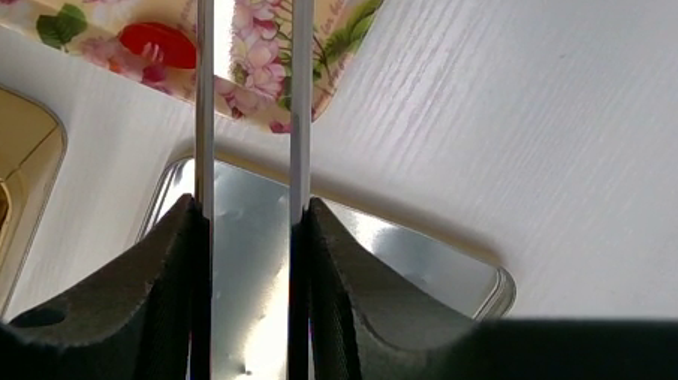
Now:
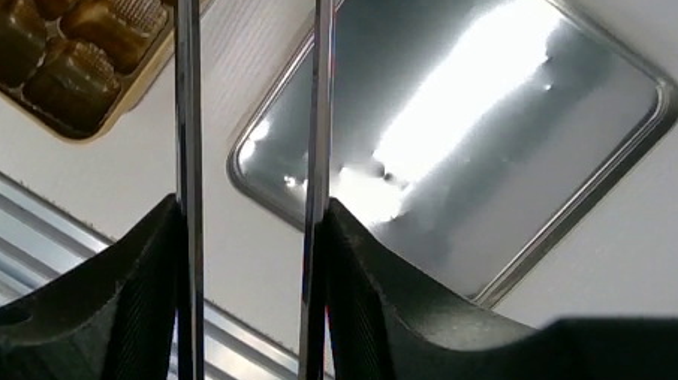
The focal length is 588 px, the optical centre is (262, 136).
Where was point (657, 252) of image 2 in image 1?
out of view
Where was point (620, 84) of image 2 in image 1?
[453, 265]
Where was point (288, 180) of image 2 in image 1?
out of view
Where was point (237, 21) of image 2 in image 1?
[56, 267]
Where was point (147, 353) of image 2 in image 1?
on the gripper
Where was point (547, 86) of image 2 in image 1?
hidden
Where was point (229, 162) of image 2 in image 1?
out of view
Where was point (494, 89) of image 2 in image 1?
hidden
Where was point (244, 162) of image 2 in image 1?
hidden
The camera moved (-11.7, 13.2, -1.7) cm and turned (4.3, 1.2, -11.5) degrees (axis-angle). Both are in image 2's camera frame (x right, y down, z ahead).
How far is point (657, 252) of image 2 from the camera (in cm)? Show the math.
In image 1: out of view, so can't triangulate
Depth by eye ≈ 33.7 cm
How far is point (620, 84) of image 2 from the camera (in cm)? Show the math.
In image 1: (453, 265)
Lens distortion: small
With the camera's turn undone = (453, 265) rotated by (-4.3, -1.2, 11.5) degrees = (409, 346)
Disparity in y = 346 - 84 = 262 px
Pixels from centre = 346 - 136 = 210 px
Depth = (focal length * move down - pixels from centre * move ahead) / disparity = (588 * 13.2 - 210 * (-1.7)) / 262 = (7761.6 - (-357)) / 262 = 8118.6 / 262 = 31.0 cm
